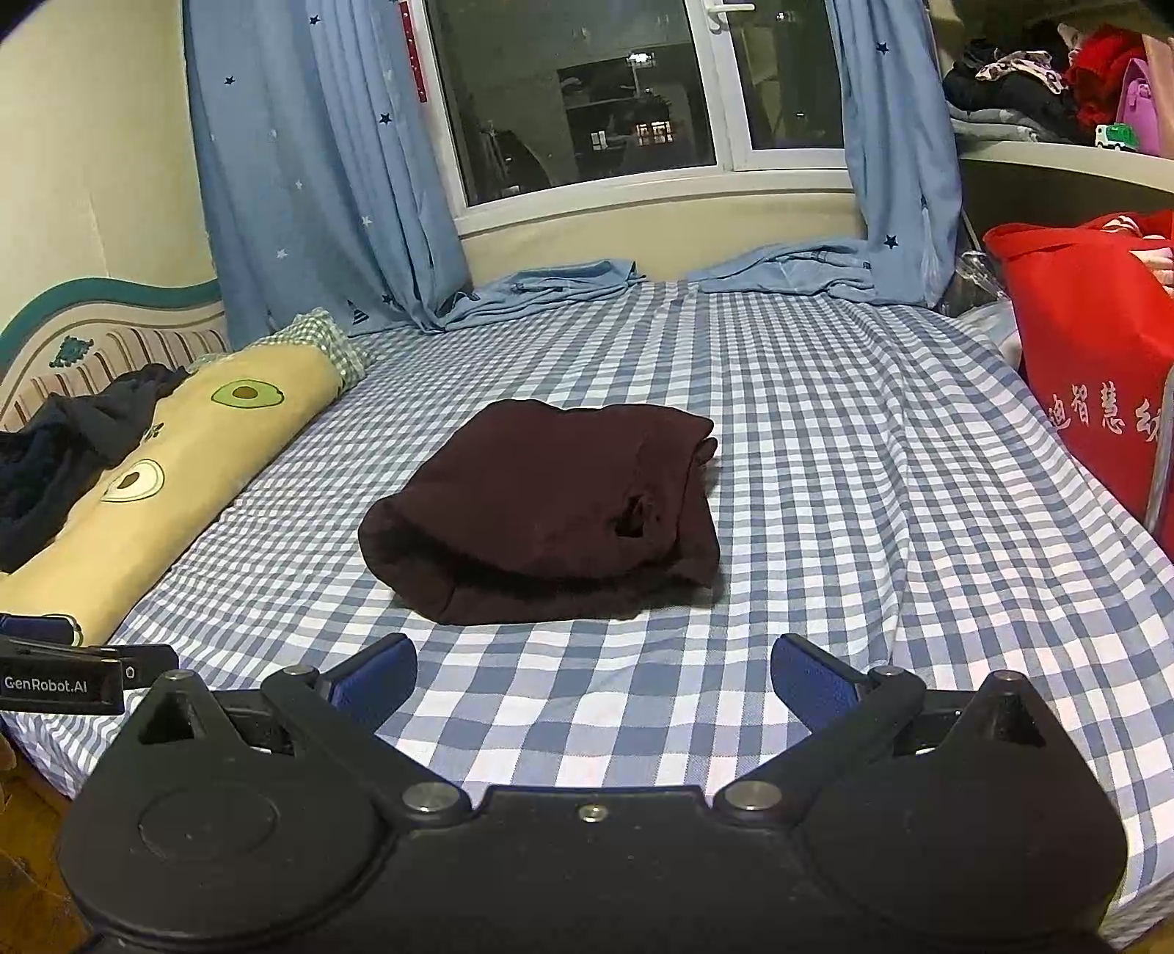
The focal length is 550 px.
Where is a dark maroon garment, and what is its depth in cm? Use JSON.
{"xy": [544, 511], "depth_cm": 43.4}
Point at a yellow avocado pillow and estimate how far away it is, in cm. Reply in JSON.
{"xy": [226, 422], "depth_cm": 78.5}
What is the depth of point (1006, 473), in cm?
46.4
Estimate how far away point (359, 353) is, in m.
1.207
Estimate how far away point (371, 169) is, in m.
1.150
